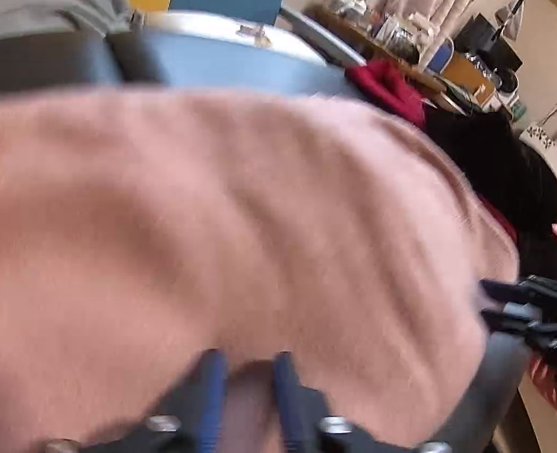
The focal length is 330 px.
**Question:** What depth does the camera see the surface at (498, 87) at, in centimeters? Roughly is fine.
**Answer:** 186 cm

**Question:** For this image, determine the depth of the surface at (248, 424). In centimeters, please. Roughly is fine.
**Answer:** 10 cm

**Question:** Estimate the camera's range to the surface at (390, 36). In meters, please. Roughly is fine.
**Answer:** 1.17 m

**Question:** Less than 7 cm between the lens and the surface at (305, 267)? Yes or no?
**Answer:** No

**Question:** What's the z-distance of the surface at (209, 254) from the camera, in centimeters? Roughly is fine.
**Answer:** 12 cm

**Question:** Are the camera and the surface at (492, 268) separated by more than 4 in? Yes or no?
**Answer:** Yes

